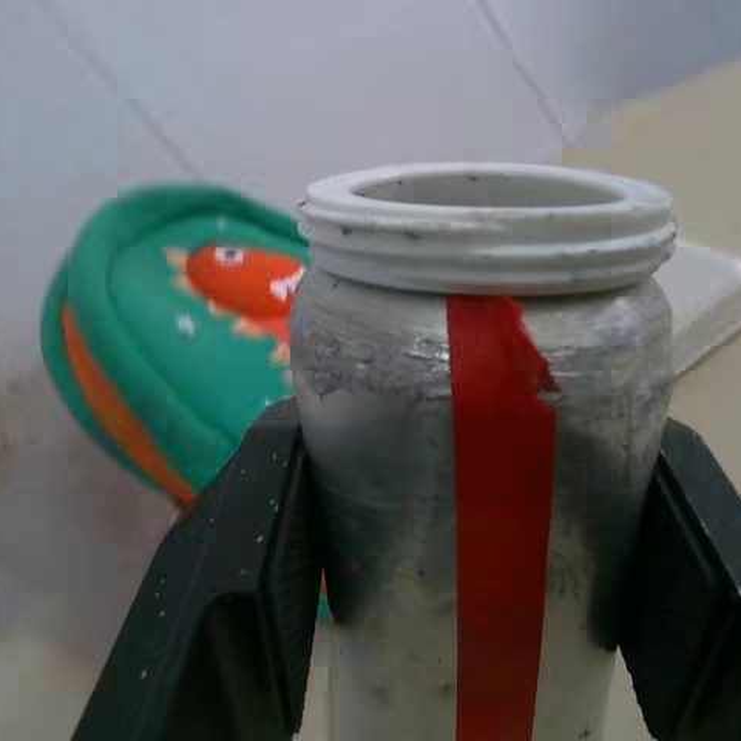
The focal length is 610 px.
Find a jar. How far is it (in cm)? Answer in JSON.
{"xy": [482, 465], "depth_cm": 6.1}
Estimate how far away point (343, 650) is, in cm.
8.2
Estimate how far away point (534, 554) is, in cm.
6.5
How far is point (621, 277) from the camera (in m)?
0.061
